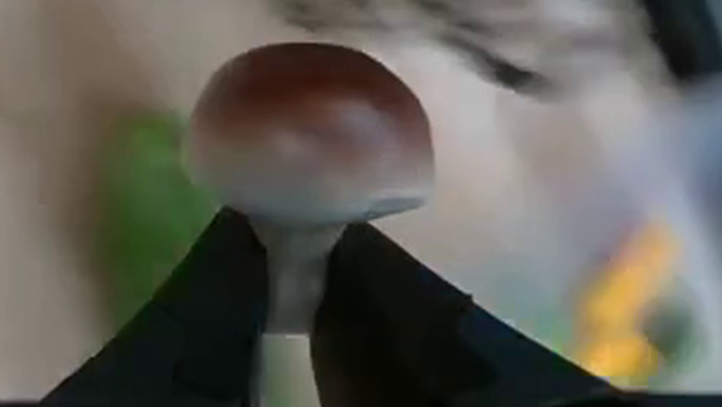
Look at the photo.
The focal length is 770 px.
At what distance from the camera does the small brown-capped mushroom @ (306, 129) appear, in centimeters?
8.2 cm
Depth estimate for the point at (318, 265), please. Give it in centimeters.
9.7 cm
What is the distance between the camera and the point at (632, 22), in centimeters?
36.8 cm
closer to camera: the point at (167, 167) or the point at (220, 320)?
The point at (220, 320)
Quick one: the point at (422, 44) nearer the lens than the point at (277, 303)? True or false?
False
